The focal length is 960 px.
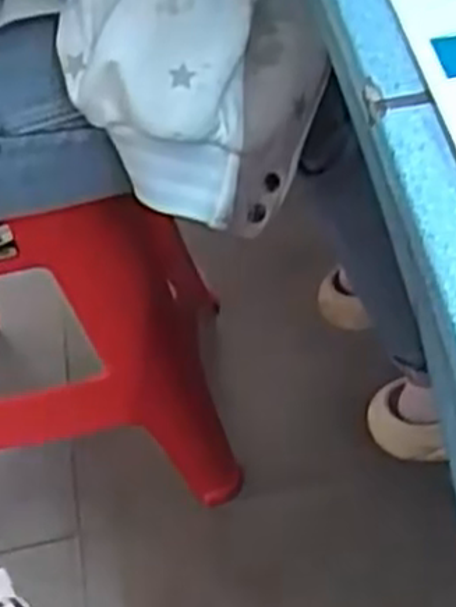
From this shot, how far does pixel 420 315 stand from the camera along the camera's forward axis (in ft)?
1.464

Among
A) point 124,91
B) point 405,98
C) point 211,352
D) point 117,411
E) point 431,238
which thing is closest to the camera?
point 431,238

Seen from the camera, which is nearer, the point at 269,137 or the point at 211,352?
the point at 269,137

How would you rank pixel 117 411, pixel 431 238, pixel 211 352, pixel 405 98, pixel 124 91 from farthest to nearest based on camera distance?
pixel 211 352 → pixel 117 411 → pixel 124 91 → pixel 405 98 → pixel 431 238

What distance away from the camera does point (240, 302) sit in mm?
1351

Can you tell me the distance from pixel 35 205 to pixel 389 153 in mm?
462

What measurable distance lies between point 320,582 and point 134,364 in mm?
341

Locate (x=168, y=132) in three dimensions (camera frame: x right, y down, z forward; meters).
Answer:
(-0.040, -0.116, 0.684)

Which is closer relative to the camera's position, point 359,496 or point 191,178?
point 191,178

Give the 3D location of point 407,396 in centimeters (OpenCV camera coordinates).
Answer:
(18.7, 9.6, 98.7)

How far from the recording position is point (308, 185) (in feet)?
2.767

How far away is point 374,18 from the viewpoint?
51.3cm

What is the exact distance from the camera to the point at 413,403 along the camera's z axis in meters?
0.974

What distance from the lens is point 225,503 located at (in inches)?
45.99

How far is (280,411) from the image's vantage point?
1412mm

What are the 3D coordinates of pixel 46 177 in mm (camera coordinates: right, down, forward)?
(-142, -97, 786)

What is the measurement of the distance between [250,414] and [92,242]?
58.7 cm

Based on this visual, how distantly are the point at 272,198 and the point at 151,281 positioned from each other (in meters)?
0.308

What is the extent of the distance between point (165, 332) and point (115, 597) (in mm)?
336

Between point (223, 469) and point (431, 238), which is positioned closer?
point (431, 238)

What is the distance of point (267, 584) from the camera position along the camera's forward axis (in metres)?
1.125

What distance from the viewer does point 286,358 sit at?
54.34 inches

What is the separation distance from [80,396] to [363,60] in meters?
0.618
